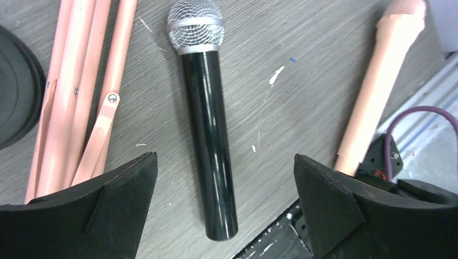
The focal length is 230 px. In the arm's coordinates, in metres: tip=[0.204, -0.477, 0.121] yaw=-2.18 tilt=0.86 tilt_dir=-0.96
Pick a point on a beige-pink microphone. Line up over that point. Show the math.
Beige-pink microphone: pixel (401, 24)
Spot straight below the gripper: (195, 143)
Offset right in the picture ≈ 0.252 m
Offset up in the picture ≈ 0.137 m
Picture right, in the arm's axes = (cos(yaw), sin(yaw)) = (cos(-2.18), sin(-2.18)) = (-0.572, -0.820)
Picture up, in the arm's axes = (-sin(yaw), cos(yaw)) = (0.820, -0.572)
Move = offset right × picture right + offset up × picture up = 0.252 × (-0.572, -0.820) + 0.137 × (0.820, -0.572) = (-0.032, -0.285) m
New position = tip + move = (0.204, -0.477) + (-0.032, -0.285) = (0.172, -0.762) m
Length of the move = √((-0.032)² + (-0.285)²) = 0.287 m
Lined up already (within 0.02 m)? 0.287 ≥ 0.02, so no
